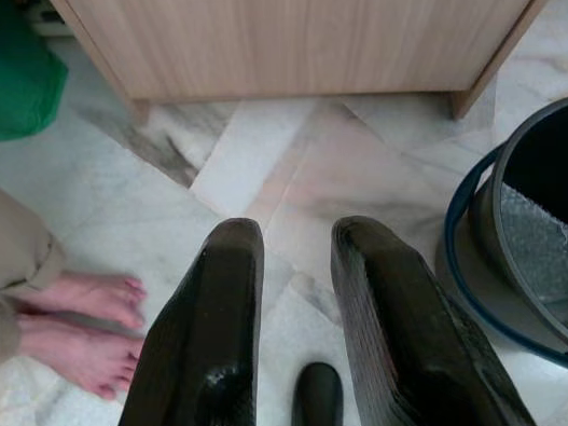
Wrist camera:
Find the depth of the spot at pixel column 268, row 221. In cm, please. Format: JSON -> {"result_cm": 71.9}
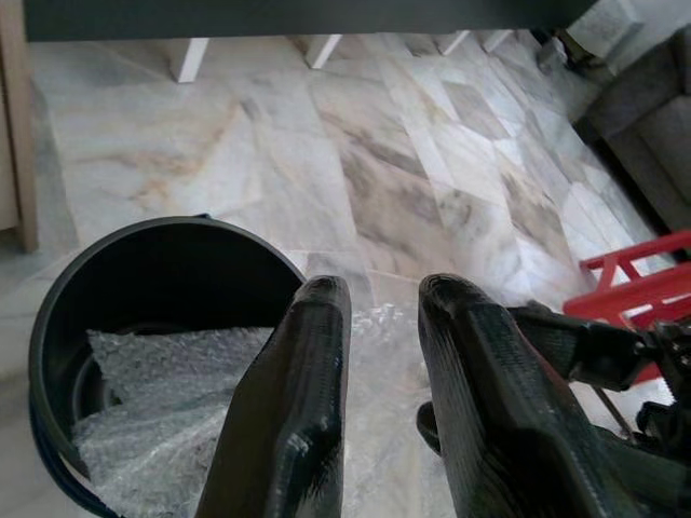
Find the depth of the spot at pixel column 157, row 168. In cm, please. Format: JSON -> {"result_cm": 80.7}
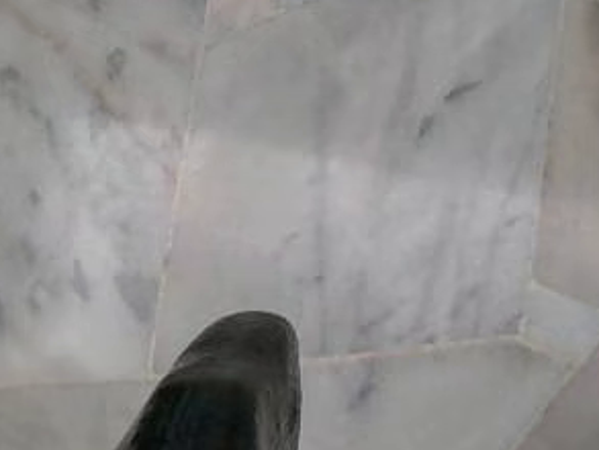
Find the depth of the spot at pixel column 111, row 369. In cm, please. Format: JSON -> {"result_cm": 74.8}
